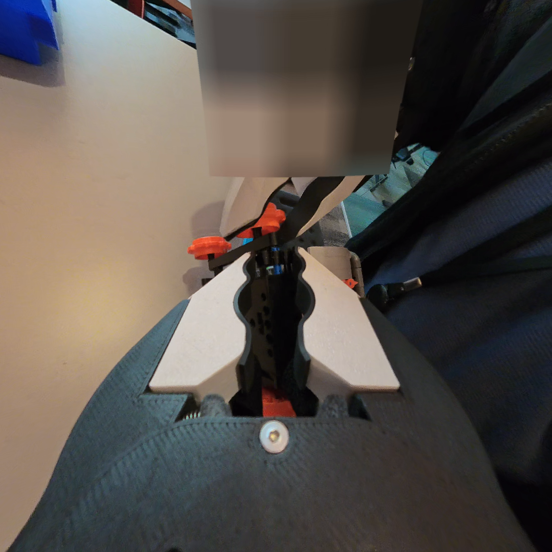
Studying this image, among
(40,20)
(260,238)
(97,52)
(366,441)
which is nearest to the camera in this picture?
(366,441)

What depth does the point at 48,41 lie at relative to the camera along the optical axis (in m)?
0.226

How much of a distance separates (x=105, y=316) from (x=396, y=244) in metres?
0.286

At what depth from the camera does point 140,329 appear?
0.683 ft

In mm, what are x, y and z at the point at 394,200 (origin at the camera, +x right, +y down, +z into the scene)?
(1531, -975, 2991)

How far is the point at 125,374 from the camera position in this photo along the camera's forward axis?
6.6cm

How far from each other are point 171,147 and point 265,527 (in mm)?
356

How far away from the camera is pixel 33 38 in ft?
0.726

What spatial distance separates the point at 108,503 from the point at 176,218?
26.2 cm

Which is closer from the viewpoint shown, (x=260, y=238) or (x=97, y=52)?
(x=260, y=238)

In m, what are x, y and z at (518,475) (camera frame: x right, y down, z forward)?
(0.160, 0.131, 0.152)

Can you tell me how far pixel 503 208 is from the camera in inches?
6.46

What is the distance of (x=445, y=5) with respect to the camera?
0.286ft

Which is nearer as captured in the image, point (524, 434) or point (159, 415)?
point (159, 415)

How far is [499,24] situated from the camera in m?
0.189

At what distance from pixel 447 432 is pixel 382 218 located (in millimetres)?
246

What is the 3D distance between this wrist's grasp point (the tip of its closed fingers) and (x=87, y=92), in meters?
0.309

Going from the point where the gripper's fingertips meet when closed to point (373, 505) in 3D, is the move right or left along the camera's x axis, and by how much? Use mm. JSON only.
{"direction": "right", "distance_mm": 17}

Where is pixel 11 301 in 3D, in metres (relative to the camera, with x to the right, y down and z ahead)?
(-0.196, 0.019, 0.172)

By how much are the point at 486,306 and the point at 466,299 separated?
0.042 feet

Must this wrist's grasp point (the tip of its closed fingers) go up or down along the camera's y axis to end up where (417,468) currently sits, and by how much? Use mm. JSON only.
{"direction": "down", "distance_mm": 53}

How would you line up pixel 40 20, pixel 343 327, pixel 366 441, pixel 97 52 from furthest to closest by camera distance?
pixel 97 52
pixel 40 20
pixel 343 327
pixel 366 441

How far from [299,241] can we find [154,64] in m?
0.329

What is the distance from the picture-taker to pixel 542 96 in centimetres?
15.7

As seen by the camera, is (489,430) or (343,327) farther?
(489,430)

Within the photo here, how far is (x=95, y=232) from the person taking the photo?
21.6 centimetres

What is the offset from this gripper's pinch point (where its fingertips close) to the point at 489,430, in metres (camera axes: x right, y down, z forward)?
(0.143, 0.119, 0.003)
